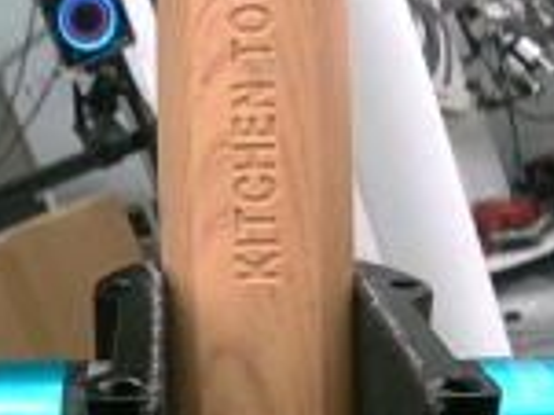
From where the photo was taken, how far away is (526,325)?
8.161 ft

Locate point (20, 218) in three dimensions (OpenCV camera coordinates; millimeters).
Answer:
(-713, 29, 2149)

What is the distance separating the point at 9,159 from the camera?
9.220 feet

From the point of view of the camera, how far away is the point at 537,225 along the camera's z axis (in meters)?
2.891

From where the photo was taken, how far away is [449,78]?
285.0 centimetres

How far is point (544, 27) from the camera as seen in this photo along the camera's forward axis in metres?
3.114

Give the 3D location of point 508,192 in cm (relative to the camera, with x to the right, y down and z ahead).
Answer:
(83.8, -4.3, 310.9)

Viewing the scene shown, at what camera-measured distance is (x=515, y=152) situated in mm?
3253

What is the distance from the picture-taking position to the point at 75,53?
1.265 m

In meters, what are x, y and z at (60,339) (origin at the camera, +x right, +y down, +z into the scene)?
(-0.557, 0.338, 1.976)

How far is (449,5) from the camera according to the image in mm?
3030

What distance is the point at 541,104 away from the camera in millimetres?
3256
